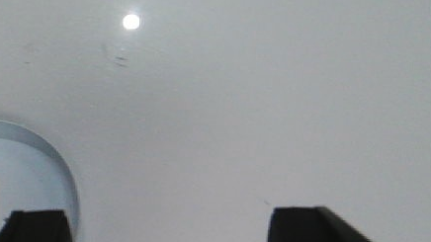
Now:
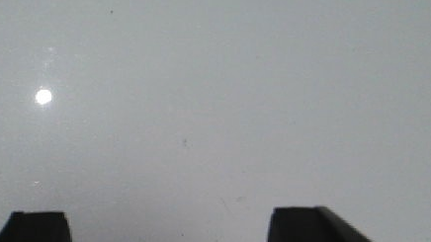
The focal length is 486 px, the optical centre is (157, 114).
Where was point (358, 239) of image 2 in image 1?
on the gripper
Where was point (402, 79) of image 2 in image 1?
out of view
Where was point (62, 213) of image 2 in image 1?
on the gripper
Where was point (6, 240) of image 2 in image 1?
on the gripper
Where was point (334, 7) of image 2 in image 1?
out of view
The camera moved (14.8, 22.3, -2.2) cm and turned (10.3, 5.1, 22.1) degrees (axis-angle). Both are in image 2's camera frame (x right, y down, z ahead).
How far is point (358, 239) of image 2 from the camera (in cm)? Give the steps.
Same point in image 1: it moves with the camera, so can't triangulate
Depth by eye: about 9.2 cm
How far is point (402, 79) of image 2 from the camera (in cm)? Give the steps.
Same point in image 1: out of view, so can't triangulate
Depth by eye: about 41.7 cm
